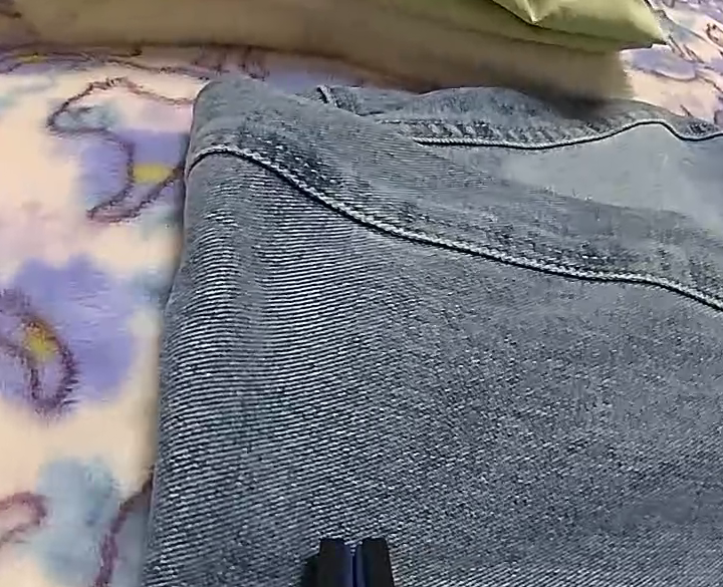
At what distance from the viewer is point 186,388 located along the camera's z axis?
0.395 ft

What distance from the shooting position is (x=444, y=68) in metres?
0.227

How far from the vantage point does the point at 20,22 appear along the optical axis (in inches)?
8.52

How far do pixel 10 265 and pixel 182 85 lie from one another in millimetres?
97

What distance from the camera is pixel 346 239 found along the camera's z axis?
0.496 ft

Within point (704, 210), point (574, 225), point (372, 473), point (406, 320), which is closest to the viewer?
point (372, 473)

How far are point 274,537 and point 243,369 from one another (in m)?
0.034

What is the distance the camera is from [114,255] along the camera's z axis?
14.9cm

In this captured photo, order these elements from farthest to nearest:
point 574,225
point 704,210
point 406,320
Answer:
1. point 704,210
2. point 574,225
3. point 406,320

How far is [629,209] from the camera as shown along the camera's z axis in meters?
0.192

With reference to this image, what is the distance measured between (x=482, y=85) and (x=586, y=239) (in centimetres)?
8.7

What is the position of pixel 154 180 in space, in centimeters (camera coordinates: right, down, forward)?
(-5.8, -3.4, 16.9)

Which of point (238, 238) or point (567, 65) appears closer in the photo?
point (238, 238)

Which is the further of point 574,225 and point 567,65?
point 567,65

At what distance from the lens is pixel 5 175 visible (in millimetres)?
159

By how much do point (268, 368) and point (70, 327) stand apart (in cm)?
5.0

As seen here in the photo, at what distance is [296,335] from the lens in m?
0.131

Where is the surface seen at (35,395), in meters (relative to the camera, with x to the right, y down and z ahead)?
(-0.071, 0.020, 0.120)

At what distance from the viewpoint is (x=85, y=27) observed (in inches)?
8.48

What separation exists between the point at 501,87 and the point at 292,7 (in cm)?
8.4

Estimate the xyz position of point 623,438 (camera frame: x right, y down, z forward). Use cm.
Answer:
(6.2, 3.2, 13.4)

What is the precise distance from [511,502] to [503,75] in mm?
167

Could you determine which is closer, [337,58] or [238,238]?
[238,238]
